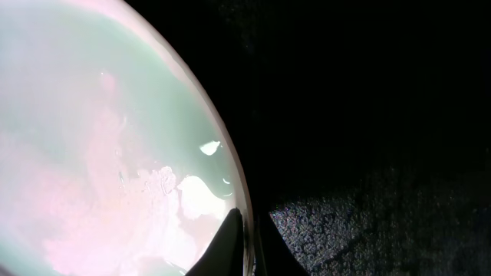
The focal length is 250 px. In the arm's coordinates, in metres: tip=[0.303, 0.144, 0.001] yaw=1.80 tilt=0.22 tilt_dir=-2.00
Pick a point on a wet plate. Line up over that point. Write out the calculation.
Wet plate: pixel (100, 153)
Spot straight below the gripper: (246, 214)
Error right in the image ≈ -0.064 m
Error up in the image ≈ 0.022 m
Image right, in the arm's axes = (cos(yaw), sin(yaw)) = (cos(1.80), sin(1.80)) = (-0.227, 0.974)
Image up, in the arm's axes = (-sin(yaw), cos(yaw)) = (-0.974, -0.227)
Move = error right × image right + error up × image up = -0.064 × (-0.227, 0.974) + 0.022 × (-0.974, -0.227) = (-0.007, -0.067) m
Target = tip + move = (0.303, 0.144) + (-0.007, -0.067) = (0.296, 0.077) m
Distance to move = √((-0.007)² + (-0.067)²) = 0.067 m
Lined up to begin with (within 0.02 m)? 0.067 ≥ 0.02, so no
